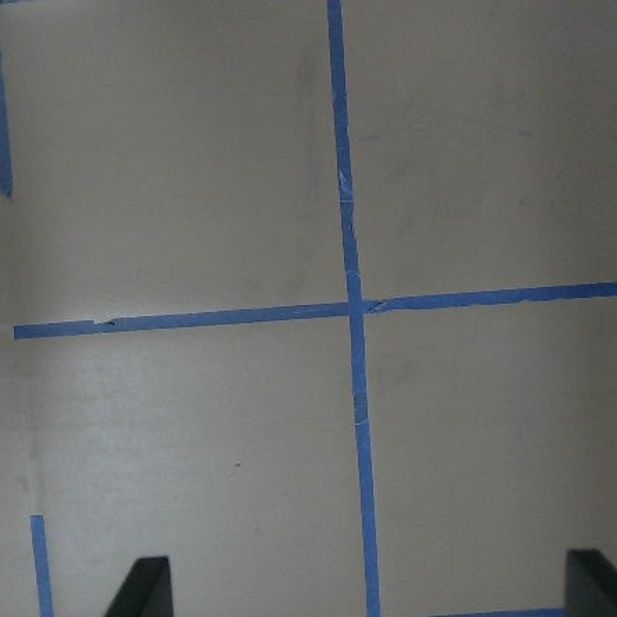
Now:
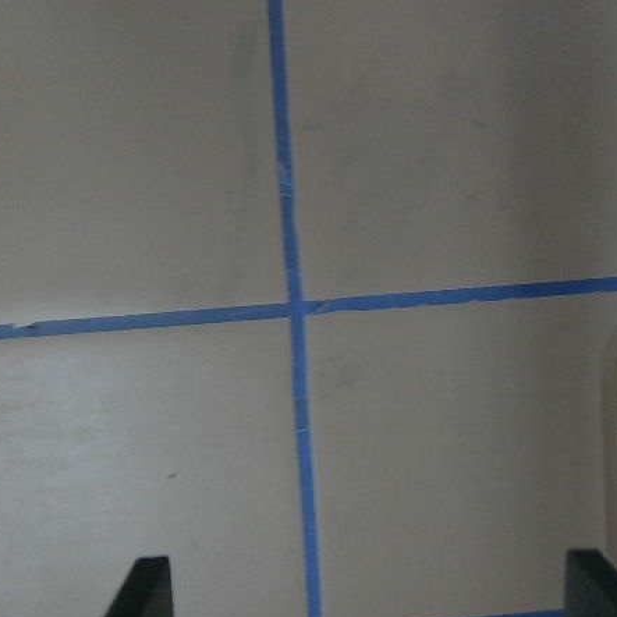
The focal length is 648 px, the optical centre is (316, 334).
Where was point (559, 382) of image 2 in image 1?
[608, 379]
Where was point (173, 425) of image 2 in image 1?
[239, 417]
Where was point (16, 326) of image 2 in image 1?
[95, 322]
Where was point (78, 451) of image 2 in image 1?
[150, 441]
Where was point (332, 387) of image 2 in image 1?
[388, 382]
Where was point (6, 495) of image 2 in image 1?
[83, 481]
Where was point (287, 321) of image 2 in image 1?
[347, 319]
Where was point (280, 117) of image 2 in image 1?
[342, 130]
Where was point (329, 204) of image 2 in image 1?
[387, 209]
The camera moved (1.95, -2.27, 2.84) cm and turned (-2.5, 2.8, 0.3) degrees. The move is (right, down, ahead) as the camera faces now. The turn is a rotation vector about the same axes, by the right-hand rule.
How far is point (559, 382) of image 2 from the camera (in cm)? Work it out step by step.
In image 1: (608, 379)
Lens distortion: small
With the camera's turn undone = (608, 379) rotated by (2.5, -2.8, -0.3) degrees = (570, 349)
Parallax in y = 349 - 382 = -33 px
Pixels from centre = 349 - 334 = 15 px
Depth = (focal length · move down - pixels from centre · move ahead) / parallax = (648 · (-2.27) - 15 · 2.84) / (-33) = (-1470.96 - 42.6) / (-33) = -1513.56 / (-33) = 45.9 cm
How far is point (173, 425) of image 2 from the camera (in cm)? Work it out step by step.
In image 1: (239, 417)
Lens distortion: small
With the camera's turn undone = (239, 417) rotated by (2.5, -2.8, -0.3) degrees = (207, 389)
Parallax in y = 389 - 425 = -36 px
Pixels from centre = 389 - 334 = 55 px
Depth = (focal length · move down - pixels from centre · move ahead) / parallax = (648 · (-2.27) - 55 · 2.84) / (-36) = (-1470.96 - 156.2) / (-36) = -1627.16 / (-36) = 45.2 cm
